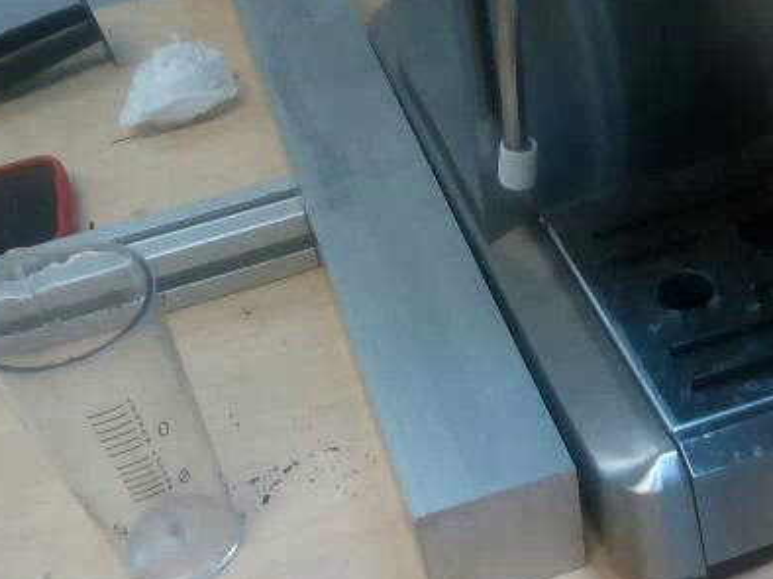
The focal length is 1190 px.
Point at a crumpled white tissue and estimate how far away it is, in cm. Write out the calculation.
Location: (177, 81)
Edges: (123, 100), (229, 65)
Span in pixels = √((229 - 123)² + (100 - 65)²) = 112 px
Real span ≈ 5.3 cm
Distance from the camera = focal length · real span / span in pixels = 1190 · 5.3 / 112 = 56.3 cm
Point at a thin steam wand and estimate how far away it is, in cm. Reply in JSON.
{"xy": [511, 61], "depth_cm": 37.6}
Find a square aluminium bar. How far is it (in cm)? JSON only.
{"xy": [418, 336], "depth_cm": 40.0}
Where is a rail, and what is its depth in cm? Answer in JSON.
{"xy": [236, 246], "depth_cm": 48.4}
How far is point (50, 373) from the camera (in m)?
0.32
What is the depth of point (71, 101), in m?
0.61
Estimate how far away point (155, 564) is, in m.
0.39
